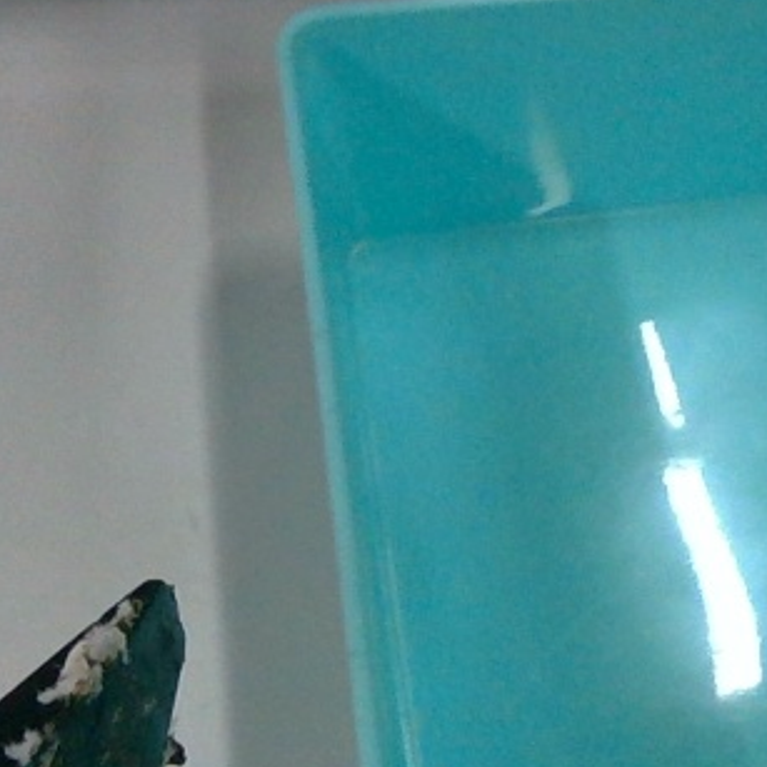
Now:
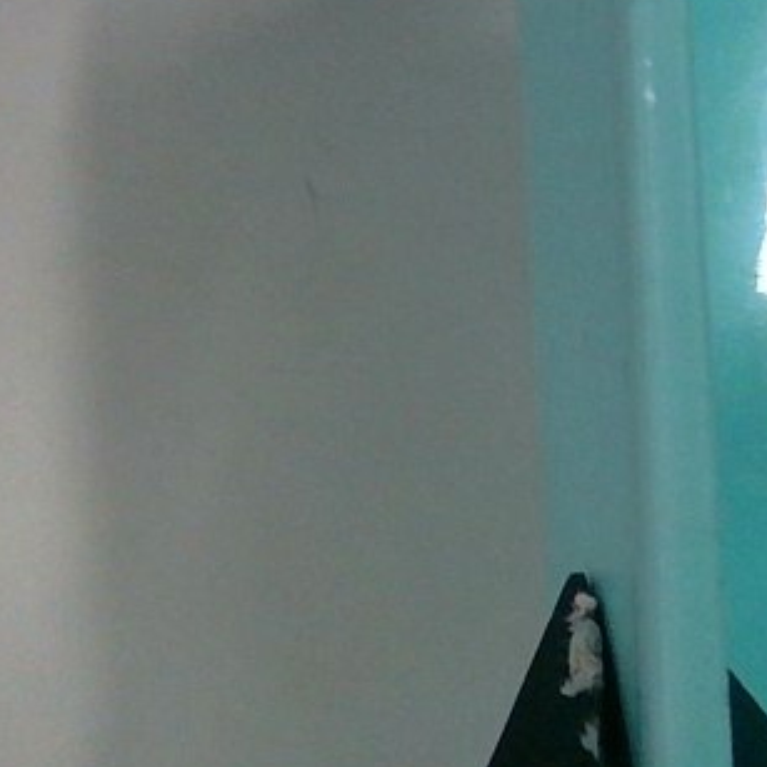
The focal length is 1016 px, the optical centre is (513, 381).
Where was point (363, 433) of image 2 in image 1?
[259, 694]
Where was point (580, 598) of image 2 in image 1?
on the gripper
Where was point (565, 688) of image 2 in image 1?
on the gripper
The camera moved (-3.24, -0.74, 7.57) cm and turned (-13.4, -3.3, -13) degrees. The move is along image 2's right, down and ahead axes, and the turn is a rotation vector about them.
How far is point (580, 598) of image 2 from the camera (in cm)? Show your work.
Match in image 1: it moves with the camera, so can't triangulate
Depth by eye ~ 8.8 cm
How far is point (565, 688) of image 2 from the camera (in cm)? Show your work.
Match in image 1: it moves with the camera, so can't triangulate
Depth by eye ~ 7.7 cm
